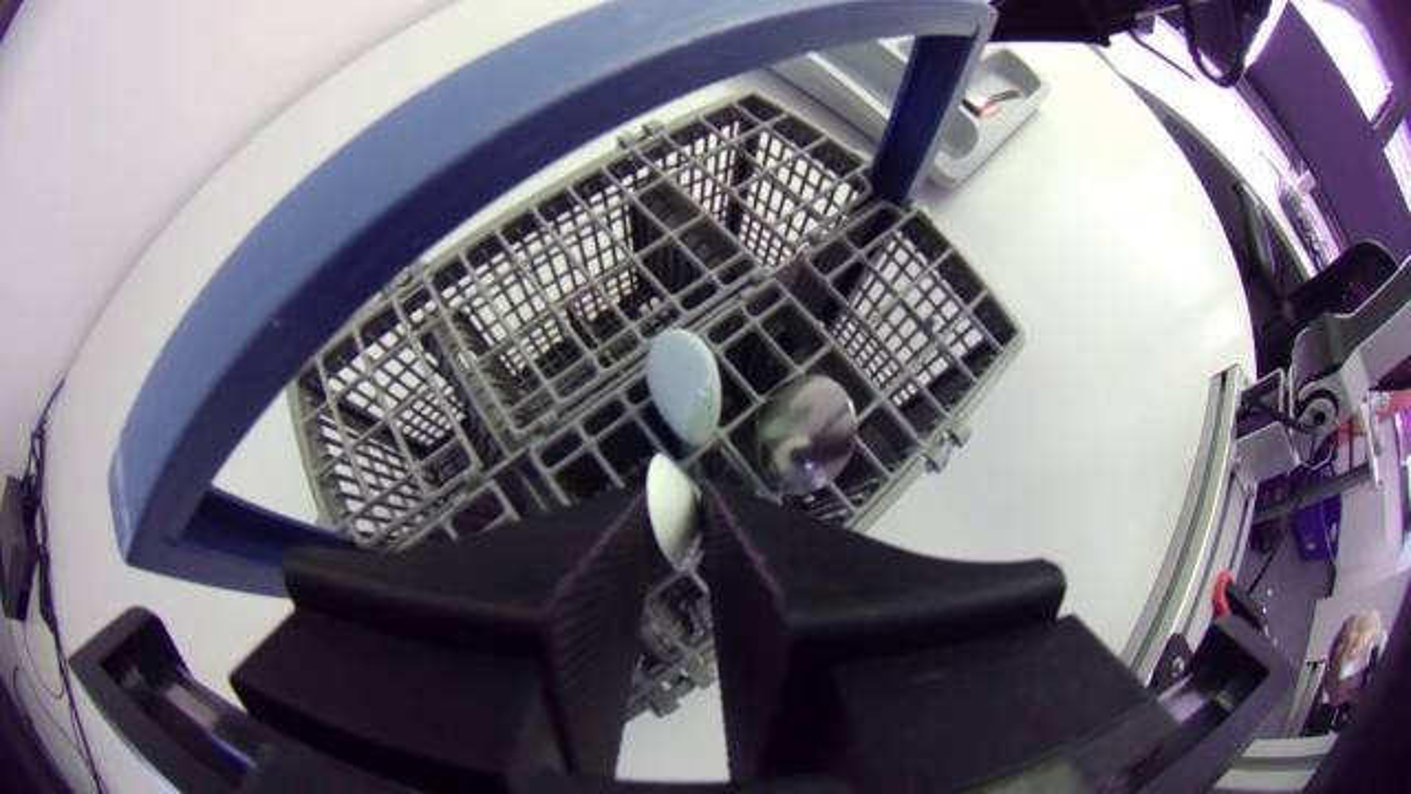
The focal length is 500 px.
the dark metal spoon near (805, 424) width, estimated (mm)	25
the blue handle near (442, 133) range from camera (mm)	42
